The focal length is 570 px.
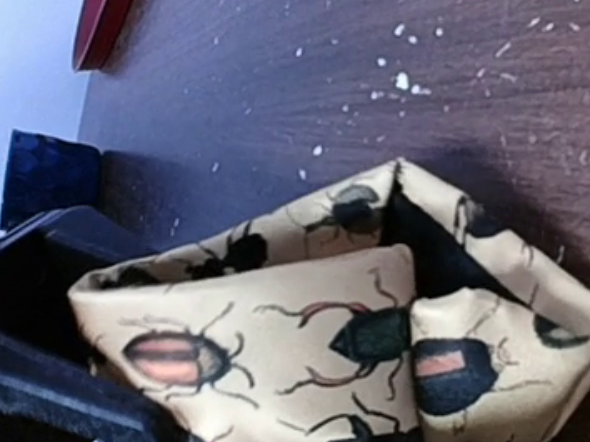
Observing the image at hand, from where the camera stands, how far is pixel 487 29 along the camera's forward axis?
11.5cm

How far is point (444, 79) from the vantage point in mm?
126

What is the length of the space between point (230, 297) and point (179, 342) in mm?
14

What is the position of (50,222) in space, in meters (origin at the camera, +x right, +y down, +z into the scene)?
(-0.077, 0.002, 0.168)

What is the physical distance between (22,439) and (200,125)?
17.4 cm

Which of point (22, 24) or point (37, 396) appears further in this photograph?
point (22, 24)

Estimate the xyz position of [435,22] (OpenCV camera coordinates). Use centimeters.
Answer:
(3.4, -4.9, 13.1)

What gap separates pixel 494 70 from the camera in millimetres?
113

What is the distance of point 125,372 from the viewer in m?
0.106

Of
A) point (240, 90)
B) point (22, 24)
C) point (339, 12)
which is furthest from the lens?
point (22, 24)

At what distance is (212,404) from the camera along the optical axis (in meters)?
0.096

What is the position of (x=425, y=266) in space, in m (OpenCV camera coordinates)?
(0.025, 0.009, 0.108)

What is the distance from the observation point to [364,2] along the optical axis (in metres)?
0.160

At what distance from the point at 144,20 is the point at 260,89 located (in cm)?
27.4

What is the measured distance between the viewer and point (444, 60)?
12.7 centimetres

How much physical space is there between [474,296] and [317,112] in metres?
0.102

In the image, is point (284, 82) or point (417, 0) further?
point (284, 82)

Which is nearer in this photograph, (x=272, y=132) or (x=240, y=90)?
(x=272, y=132)

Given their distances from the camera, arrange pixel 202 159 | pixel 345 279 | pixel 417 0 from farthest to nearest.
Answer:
1. pixel 202 159
2. pixel 417 0
3. pixel 345 279

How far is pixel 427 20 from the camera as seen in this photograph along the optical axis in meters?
0.133

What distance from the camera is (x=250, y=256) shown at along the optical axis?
0.113m

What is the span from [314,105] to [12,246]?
4.05 inches

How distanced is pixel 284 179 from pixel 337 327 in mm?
103
